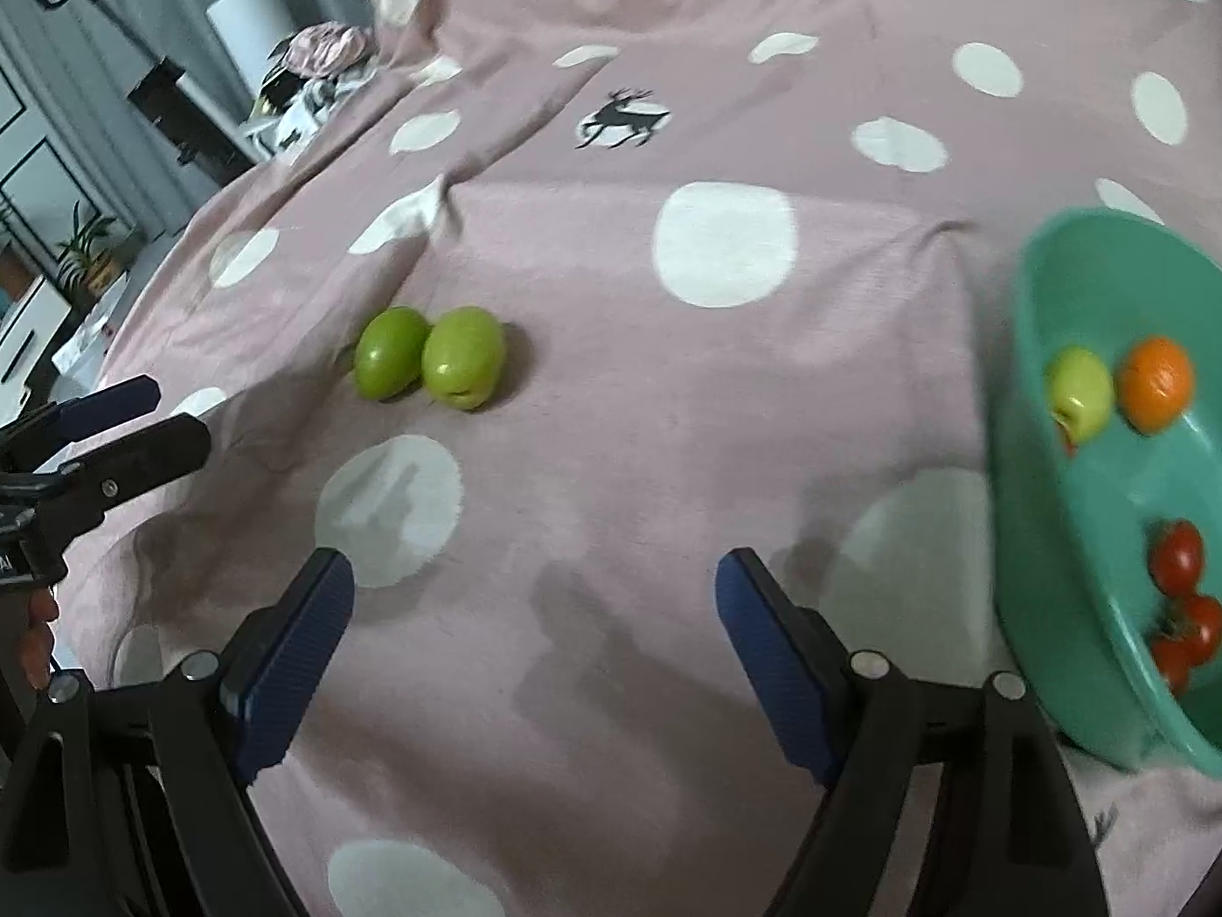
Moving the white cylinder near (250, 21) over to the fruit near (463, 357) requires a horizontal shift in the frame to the right.
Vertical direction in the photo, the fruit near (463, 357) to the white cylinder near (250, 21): up.
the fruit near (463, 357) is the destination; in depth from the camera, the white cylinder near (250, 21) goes closer
